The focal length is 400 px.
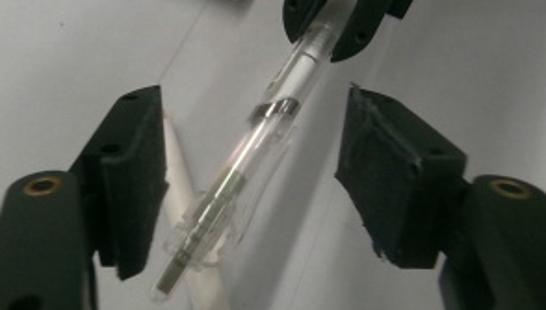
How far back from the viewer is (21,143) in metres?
0.164

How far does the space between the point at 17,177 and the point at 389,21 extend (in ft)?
0.611

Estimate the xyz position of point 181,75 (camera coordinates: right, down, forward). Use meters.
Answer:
(-0.043, -0.037, 0.183)

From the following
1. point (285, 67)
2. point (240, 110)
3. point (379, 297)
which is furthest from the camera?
point (240, 110)

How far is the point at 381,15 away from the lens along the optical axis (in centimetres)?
12.0

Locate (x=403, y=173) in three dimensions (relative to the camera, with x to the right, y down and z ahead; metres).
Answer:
(0.026, 0.004, 0.085)

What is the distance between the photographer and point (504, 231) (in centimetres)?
6.8

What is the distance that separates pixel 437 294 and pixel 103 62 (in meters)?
0.173

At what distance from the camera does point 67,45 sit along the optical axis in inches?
7.23

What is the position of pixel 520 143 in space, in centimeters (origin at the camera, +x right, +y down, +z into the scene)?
(10.5, -0.5, 18.5)

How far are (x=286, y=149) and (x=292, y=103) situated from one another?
0.051 metres

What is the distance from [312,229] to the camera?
0.163 meters

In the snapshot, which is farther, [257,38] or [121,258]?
[257,38]

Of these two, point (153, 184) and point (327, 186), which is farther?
point (327, 186)

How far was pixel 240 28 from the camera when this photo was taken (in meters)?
0.195

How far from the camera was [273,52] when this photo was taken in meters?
0.192

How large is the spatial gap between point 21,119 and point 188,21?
0.091 metres

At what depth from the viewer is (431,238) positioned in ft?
0.284

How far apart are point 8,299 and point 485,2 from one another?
9.31 inches

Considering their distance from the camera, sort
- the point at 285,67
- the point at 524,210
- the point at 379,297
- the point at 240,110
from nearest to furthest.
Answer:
the point at 524,210 < the point at 285,67 < the point at 379,297 < the point at 240,110

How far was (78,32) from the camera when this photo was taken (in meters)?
0.187

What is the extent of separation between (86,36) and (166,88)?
5.1 cm

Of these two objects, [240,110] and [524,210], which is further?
[240,110]
